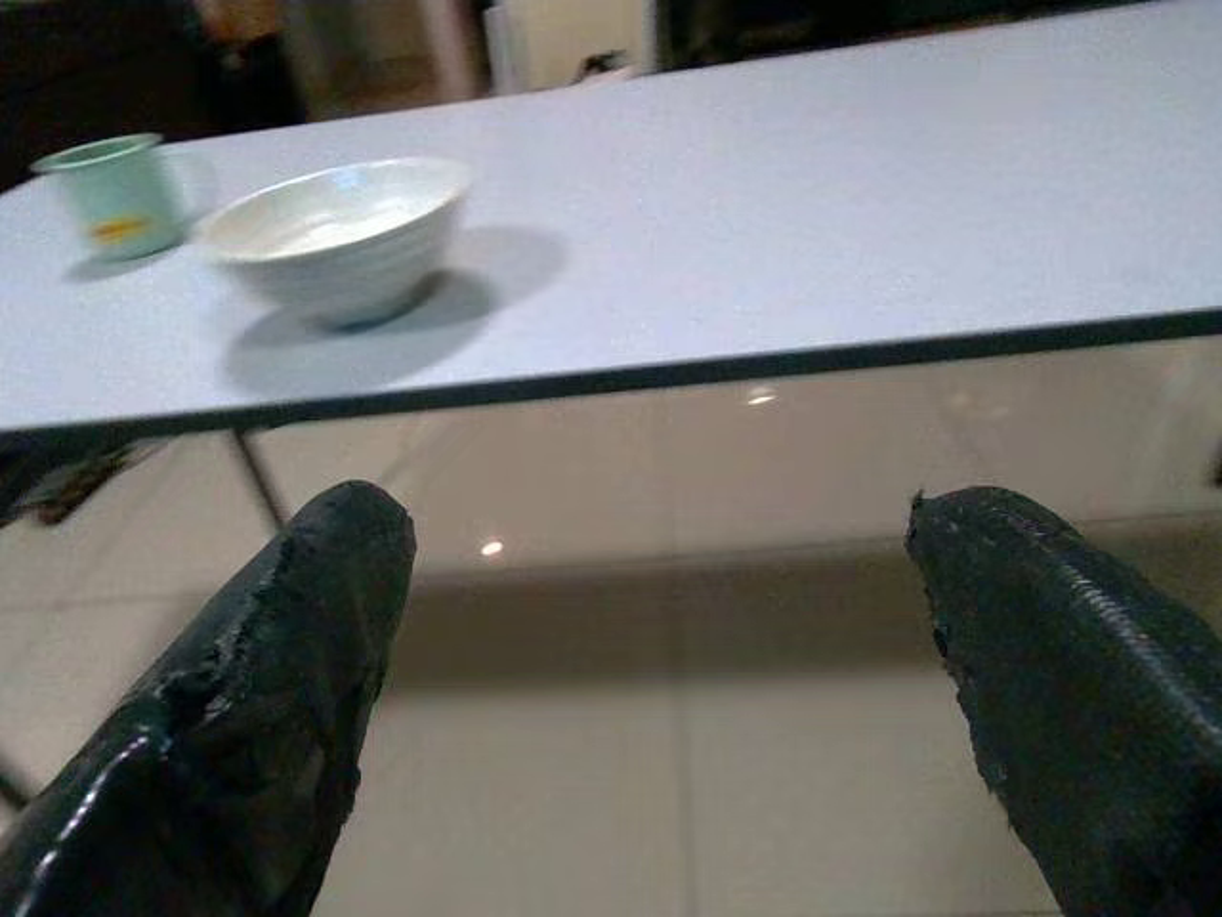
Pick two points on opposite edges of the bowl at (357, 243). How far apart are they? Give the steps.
Real span ≈ 12.4 cm
Edge pixels: (225, 271), (455, 224)
Span in the image = √((455 - 225)² + (271 - 224)²) = 235 px
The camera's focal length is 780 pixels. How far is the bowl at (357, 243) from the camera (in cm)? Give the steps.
Depth = focal length × real span / span in the image = 780 × 12.4 / 235 = 41.2 cm
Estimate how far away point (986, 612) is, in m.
0.081
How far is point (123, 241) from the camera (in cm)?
59.1
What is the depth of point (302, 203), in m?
0.481
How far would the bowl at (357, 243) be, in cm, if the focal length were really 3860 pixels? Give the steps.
Depth = focal length × real span / span in the image = 3860 × 12.4 / 235 = 203.7 cm
